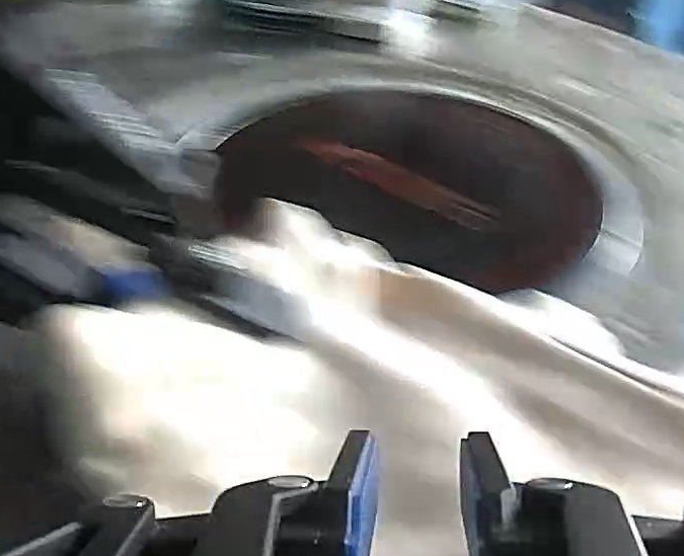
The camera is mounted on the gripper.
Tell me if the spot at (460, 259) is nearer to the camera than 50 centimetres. yes
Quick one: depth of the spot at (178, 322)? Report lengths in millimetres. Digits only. 239
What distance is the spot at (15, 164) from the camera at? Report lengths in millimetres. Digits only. 195
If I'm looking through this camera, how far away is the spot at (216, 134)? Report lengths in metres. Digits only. 0.444
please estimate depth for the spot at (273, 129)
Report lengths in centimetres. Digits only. 45.1
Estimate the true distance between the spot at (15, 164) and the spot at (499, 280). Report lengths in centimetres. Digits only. 21.8
